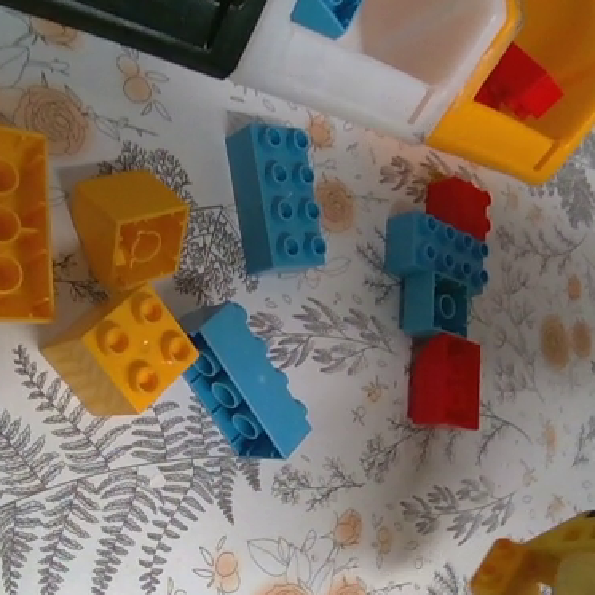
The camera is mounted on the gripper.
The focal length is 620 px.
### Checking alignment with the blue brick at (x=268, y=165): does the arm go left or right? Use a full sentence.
To center on the blue brick at (x=268, y=165), the arm must translate right.

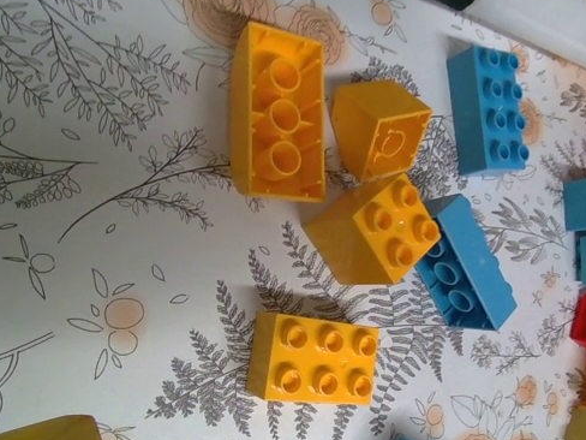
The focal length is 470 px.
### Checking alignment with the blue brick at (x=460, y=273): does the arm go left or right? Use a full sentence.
To center on the blue brick at (x=460, y=273), the arm must translate right.

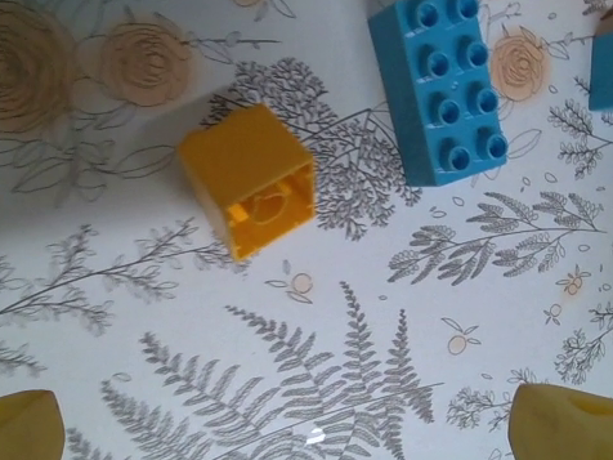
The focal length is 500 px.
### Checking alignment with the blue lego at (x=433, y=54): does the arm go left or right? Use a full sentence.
To center on the blue lego at (x=433, y=54), the arm must translate right.

